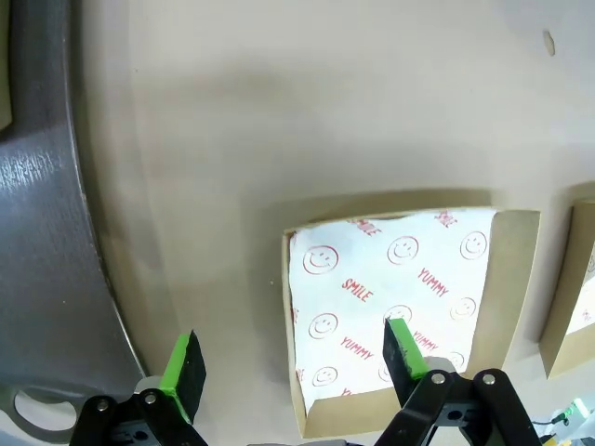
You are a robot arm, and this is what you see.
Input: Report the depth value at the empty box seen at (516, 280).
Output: approximately 162 mm
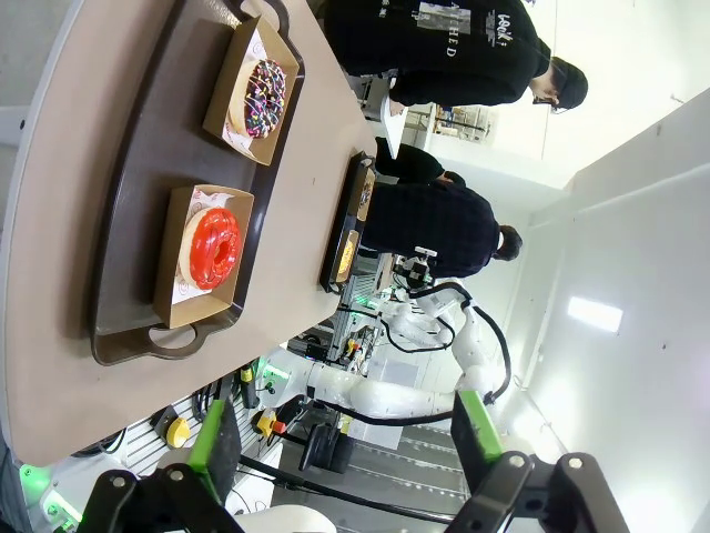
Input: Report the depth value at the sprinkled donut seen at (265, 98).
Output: approximately 417 mm
